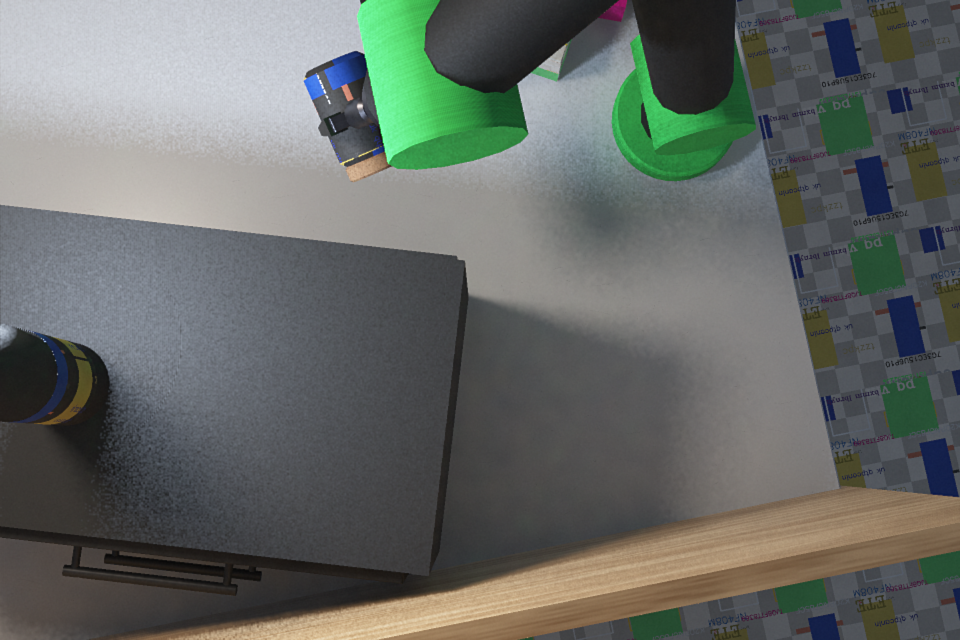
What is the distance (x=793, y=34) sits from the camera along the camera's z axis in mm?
2346

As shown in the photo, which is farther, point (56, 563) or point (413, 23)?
point (56, 563)

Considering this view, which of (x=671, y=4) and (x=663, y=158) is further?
(x=663, y=158)

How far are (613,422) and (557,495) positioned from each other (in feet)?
0.340

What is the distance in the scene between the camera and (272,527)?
1218 millimetres

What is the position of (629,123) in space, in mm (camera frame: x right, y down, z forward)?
(169, -222, 1521)

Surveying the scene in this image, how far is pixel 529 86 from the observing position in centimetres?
156.1

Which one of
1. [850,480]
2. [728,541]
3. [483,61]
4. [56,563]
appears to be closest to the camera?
[483,61]

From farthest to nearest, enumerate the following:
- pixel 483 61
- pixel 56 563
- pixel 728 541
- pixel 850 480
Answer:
pixel 850 480 → pixel 56 563 → pixel 728 541 → pixel 483 61

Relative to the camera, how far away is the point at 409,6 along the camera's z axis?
973 mm

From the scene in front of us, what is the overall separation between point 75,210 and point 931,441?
1.465 metres

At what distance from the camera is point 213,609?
4.938 feet

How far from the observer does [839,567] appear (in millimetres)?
990

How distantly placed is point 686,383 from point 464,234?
304 mm

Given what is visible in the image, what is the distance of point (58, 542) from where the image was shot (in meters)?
1.234

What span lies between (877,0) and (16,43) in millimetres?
1479

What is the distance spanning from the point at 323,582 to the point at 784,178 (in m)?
1.200

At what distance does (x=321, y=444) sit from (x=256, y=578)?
0.273 metres

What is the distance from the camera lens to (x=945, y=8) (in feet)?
7.708

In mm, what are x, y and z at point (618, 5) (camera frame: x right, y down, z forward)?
(156, -354, 1517)

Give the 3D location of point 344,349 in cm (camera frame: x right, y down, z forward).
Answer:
(-12.4, 2.7, 123.3)

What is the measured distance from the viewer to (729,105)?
1.354 meters
